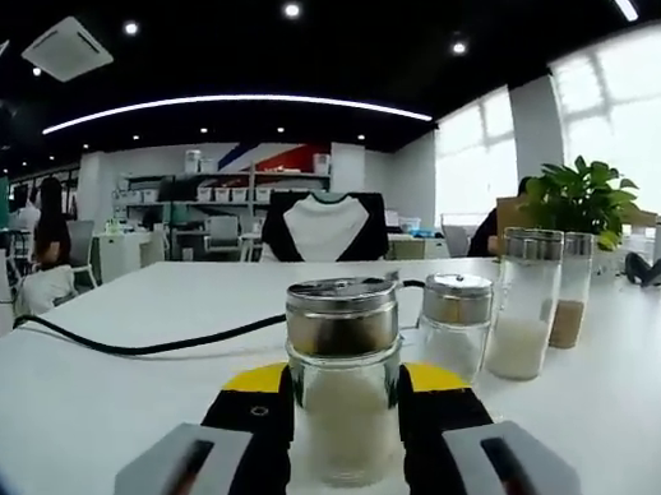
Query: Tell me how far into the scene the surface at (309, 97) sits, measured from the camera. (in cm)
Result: 312.4
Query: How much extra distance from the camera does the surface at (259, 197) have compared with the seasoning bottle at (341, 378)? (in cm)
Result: 449.2
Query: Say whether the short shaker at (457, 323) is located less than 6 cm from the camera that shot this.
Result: Nope.
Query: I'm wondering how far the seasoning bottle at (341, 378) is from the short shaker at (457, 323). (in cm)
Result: 8.2
